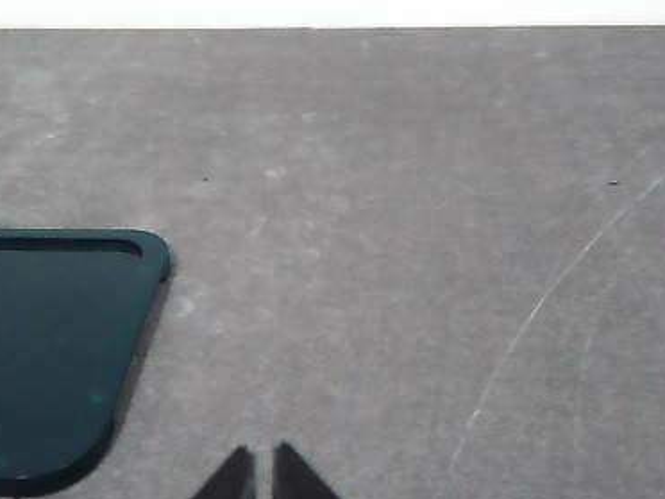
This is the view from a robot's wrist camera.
The camera is separated from pixel (x=244, y=287) by 36.6 cm.
The camera is separated from pixel (x=50, y=197) by 43.6 cm.
The camera is separated from pixel (x=621, y=235) by 41.0 cm.
The camera is separated from pixel (x=34, y=245) by 38.6 cm.
The camera is separated from pixel (x=422, y=464) by 27.6 cm.
